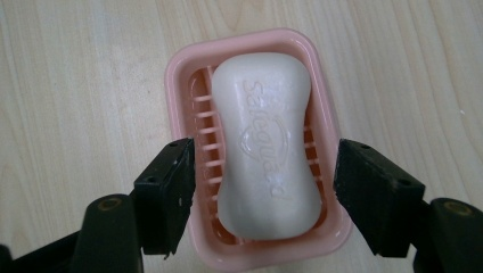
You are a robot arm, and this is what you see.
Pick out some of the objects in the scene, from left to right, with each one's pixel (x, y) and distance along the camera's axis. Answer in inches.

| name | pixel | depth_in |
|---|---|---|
| pink plastic soap dish | [191, 112] | 5.3 |
| white soap bar | [269, 190] | 4.4 |

